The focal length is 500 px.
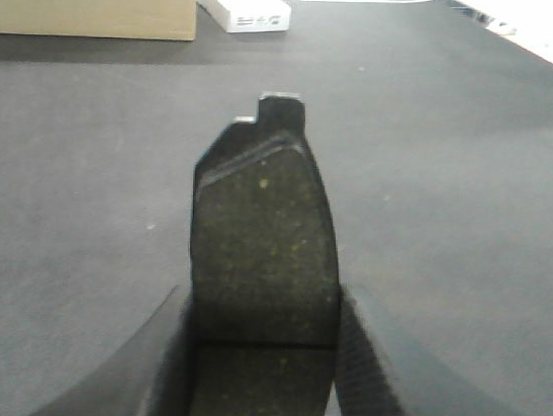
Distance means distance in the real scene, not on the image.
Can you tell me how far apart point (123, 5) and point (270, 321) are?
887 mm

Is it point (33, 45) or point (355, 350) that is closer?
point (355, 350)

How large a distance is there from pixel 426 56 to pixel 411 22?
0.786ft

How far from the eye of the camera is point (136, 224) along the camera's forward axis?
0.503 meters

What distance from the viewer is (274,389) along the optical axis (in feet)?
0.398

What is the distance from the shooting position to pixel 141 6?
2.888 ft

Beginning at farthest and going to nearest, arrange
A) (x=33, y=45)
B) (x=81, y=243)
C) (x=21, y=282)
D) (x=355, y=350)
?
(x=33, y=45) > (x=81, y=243) > (x=21, y=282) > (x=355, y=350)

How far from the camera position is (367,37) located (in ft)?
3.568

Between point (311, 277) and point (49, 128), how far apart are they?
0.606m

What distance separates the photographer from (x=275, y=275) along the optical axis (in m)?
0.118

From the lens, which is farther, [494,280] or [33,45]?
[33,45]

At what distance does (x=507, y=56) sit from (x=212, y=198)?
3.798ft

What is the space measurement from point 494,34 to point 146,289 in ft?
3.699

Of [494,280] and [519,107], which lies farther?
[519,107]

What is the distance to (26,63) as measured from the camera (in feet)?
2.560

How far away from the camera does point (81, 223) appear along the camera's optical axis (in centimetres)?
49.4

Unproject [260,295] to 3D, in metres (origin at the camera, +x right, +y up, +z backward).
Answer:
(-0.004, -0.021, -0.118)

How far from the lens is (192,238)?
117 millimetres

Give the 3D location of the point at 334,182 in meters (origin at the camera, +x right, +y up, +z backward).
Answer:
(0.070, 0.031, -0.605)

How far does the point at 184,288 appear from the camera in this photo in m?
0.120

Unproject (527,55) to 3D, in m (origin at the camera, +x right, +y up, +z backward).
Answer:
(0.557, 0.340, -1.117)

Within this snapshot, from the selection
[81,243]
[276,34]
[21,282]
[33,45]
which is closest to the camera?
[21,282]

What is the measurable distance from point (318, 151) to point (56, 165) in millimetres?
317
